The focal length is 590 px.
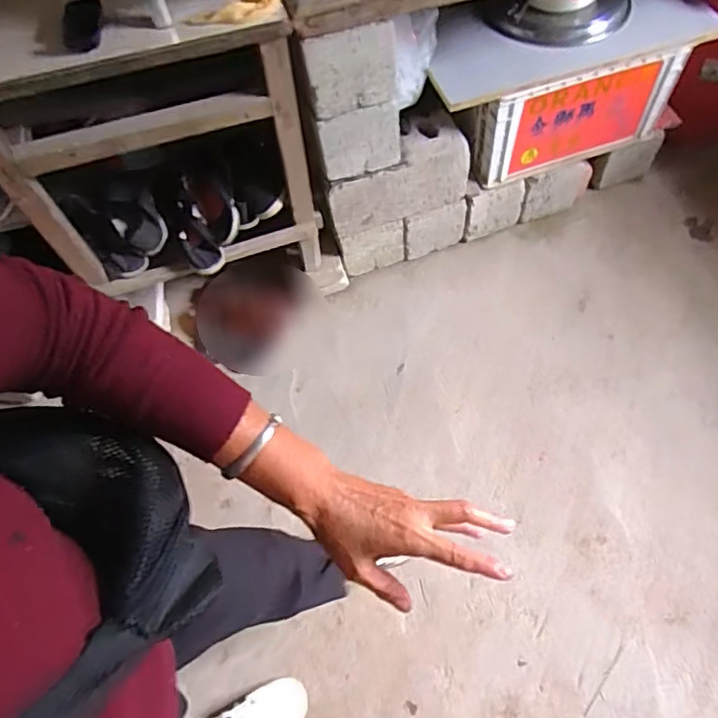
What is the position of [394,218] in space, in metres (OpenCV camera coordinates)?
(0.085, -0.328, 1.355)

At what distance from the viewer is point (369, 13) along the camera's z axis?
93.3cm

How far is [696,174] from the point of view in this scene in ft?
5.219

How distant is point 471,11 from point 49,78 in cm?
81.7

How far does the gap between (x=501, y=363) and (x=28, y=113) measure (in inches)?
41.03

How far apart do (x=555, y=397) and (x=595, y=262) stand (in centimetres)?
40.9

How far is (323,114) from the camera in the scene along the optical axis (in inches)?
42.51

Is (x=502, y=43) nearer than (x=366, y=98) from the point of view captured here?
No

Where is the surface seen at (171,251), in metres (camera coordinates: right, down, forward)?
(-0.380, -0.221, 1.229)

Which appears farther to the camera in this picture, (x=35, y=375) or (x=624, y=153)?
(x=624, y=153)

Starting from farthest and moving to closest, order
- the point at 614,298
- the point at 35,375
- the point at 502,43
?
1. the point at 614,298
2. the point at 502,43
3. the point at 35,375

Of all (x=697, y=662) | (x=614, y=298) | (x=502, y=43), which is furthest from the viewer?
(x=614, y=298)

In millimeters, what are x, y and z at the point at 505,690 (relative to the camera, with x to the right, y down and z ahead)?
(265, 591, 1047)

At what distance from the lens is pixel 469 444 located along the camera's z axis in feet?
4.178

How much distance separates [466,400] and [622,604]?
507mm

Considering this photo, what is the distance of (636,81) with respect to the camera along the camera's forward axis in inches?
50.27

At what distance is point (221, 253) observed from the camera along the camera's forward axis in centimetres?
122.6

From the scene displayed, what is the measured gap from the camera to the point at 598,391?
4.295ft

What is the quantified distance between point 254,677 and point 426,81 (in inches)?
47.43

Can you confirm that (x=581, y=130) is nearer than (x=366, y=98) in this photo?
No

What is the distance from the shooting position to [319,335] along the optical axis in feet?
4.690

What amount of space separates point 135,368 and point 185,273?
917 mm

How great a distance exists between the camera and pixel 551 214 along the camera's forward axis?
5.025 feet
